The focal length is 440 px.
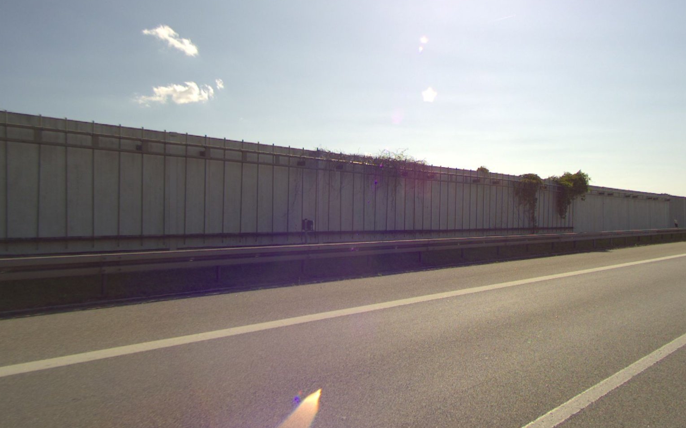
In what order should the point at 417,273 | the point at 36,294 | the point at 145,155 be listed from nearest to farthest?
1. the point at 36,294
2. the point at 145,155
3. the point at 417,273

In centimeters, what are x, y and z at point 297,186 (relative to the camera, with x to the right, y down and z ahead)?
(-121, -72, 1200)

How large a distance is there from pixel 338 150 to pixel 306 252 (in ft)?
12.5

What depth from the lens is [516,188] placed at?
1855cm

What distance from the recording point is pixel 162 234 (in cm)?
987

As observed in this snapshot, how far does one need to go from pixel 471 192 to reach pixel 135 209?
11781 millimetres

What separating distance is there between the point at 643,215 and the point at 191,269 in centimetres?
2952

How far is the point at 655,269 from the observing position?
1205 cm

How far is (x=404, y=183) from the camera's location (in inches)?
575

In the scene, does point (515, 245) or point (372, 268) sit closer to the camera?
point (372, 268)

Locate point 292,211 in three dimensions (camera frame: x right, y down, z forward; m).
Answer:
(-1.35, -0.06, 11.95)

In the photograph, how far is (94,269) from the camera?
7.26 metres

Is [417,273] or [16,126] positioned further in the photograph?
[417,273]

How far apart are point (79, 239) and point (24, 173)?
1.47 metres

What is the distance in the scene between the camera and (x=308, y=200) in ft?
40.3

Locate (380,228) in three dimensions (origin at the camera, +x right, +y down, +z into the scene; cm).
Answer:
(118, 45, 1393)

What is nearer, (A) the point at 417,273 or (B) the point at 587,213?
(A) the point at 417,273

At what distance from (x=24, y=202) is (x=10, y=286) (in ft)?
4.99

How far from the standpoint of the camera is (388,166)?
13754 mm

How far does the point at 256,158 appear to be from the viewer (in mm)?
11294

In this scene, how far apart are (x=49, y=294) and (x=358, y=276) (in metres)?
5.97

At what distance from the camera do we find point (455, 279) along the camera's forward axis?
32.2ft

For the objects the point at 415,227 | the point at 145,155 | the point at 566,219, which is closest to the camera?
the point at 145,155
